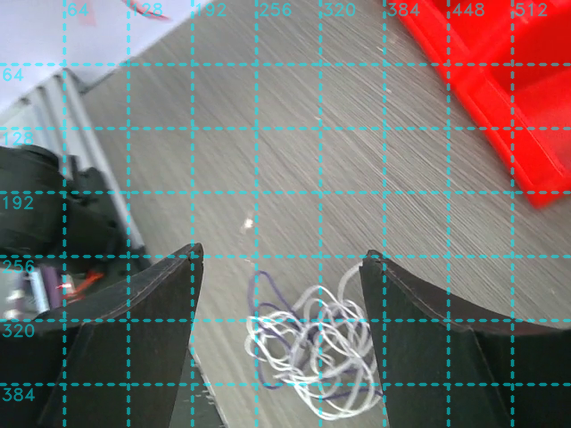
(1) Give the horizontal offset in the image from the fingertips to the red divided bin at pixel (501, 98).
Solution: Roughly 16.0 centimetres right for the red divided bin at pixel (501, 98).
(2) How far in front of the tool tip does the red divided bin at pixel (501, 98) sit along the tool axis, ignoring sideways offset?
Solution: Approximately 14.7 centimetres.
